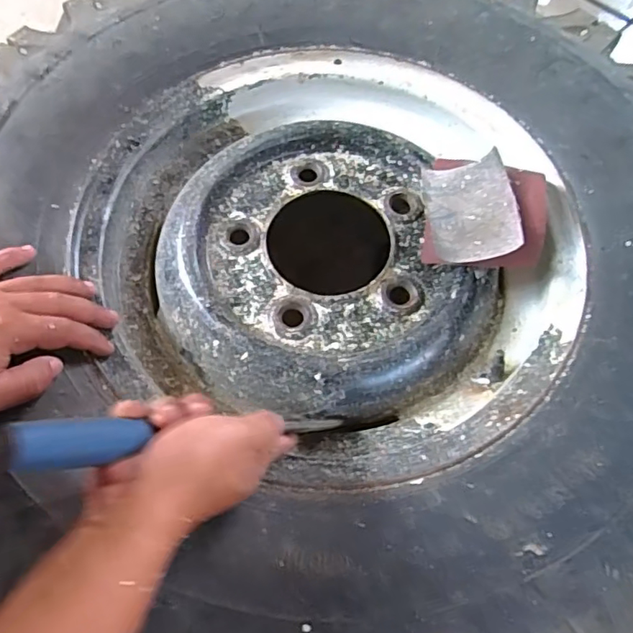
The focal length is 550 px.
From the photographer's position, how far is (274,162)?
1.797 feet

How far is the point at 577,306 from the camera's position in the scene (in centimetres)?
46.1

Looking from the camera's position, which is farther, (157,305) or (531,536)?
(157,305)

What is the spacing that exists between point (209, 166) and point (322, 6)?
8.49 inches

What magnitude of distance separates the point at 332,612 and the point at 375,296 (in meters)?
0.25

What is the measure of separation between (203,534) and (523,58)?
518 mm

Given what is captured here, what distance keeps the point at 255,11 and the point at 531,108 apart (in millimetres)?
295

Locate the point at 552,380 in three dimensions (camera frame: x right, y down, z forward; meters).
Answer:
(0.182, 0.049, 0.428)

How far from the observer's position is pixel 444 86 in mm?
570

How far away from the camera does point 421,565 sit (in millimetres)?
341

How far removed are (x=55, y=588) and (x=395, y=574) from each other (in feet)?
0.63

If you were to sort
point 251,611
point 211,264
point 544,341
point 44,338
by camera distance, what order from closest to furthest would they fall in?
1. point 251,611
2. point 44,338
3. point 544,341
4. point 211,264

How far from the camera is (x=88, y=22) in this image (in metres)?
0.56

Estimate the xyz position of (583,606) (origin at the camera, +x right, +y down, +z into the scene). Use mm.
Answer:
(161, 175, 335)

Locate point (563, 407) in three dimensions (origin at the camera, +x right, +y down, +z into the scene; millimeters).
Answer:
(181, 67, 406)

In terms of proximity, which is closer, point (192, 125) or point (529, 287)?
point (529, 287)

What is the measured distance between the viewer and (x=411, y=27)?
1.876 ft

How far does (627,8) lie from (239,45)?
0.71 m

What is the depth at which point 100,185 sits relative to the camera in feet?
1.67

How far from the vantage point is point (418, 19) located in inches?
22.46

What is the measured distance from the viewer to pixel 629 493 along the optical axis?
35.6 centimetres

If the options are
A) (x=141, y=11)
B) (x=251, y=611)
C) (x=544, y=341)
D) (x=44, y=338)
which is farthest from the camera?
(x=141, y=11)

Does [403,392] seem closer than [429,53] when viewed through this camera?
Yes
